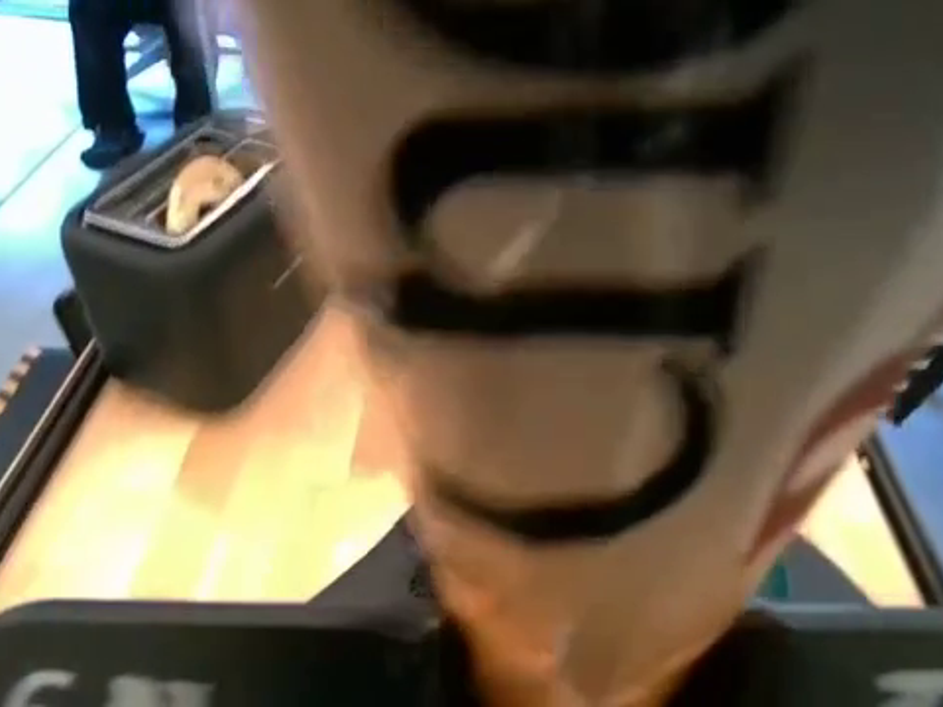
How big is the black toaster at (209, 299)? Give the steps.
Physical size ≈ 21.1 cm
Endpoints: (144, 159), (251, 389)
Apparent size = √((251 - 144)² + (389 - 159)²) = 254 px
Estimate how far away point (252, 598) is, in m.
0.46
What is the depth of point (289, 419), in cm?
57.7
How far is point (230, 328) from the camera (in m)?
0.51
